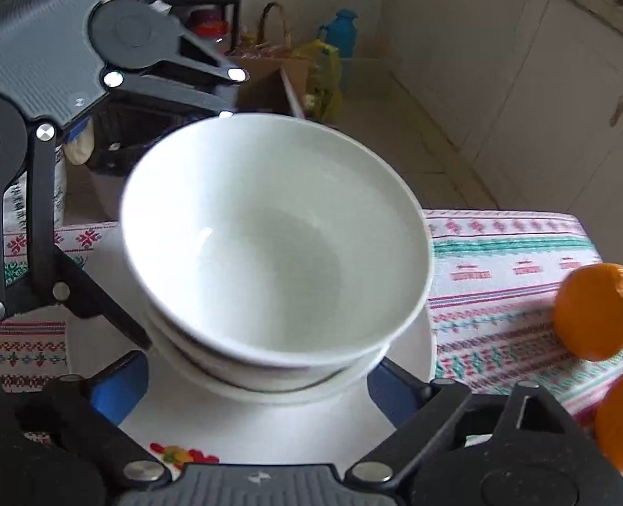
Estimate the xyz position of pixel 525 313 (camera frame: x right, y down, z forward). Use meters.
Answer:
(0.177, 0.047, 0.280)

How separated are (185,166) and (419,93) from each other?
4.888 feet

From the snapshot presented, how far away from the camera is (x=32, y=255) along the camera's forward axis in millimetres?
113

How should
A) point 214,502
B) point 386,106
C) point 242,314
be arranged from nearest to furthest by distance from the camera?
1. point 214,502
2. point 242,314
3. point 386,106

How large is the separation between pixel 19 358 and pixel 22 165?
135 mm

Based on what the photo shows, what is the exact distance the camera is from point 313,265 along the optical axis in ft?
0.457

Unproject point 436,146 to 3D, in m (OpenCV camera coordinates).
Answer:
(0.471, -0.393, 1.355)

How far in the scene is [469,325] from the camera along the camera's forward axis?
26.1 centimetres

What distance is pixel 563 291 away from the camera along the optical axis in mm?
255

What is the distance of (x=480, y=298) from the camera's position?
0.913 ft

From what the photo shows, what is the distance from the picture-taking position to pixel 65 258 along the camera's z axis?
0.409 feet

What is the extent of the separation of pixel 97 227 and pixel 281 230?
0.177 metres

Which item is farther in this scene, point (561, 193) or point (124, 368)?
point (561, 193)

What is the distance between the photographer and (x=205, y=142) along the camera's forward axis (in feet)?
0.410

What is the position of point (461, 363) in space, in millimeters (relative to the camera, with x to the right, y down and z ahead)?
(103, 73, 241)

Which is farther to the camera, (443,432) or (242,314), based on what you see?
(242,314)

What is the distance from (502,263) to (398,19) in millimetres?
1499

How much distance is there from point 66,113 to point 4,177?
0.116 feet

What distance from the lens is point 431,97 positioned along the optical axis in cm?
134.0

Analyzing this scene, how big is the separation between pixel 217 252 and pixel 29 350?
0.510 feet

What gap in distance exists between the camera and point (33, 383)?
0.561ft

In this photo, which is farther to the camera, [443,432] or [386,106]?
[386,106]

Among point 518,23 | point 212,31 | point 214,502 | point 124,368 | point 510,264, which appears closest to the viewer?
point 214,502
